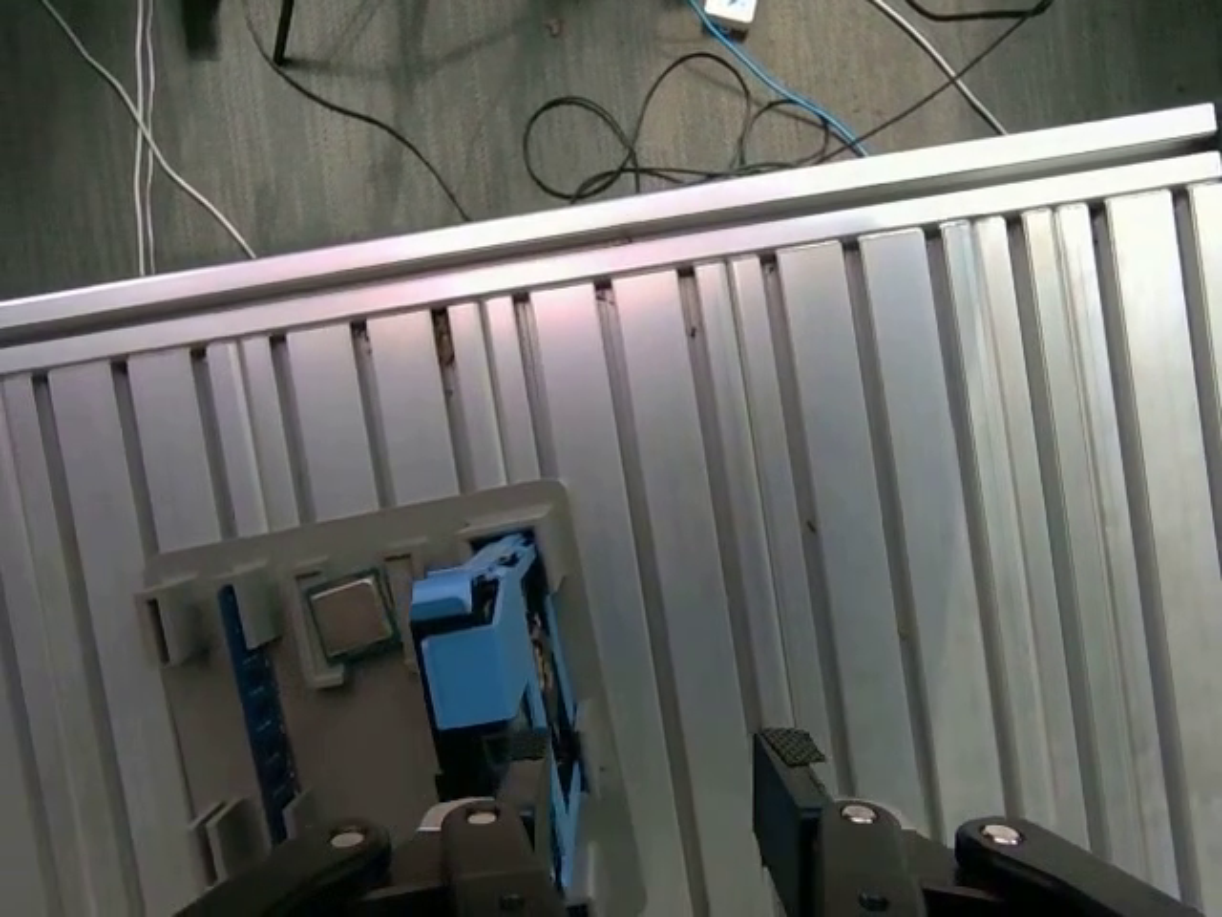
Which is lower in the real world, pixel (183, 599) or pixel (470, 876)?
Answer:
pixel (183, 599)
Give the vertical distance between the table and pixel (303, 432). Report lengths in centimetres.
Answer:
0.0 cm
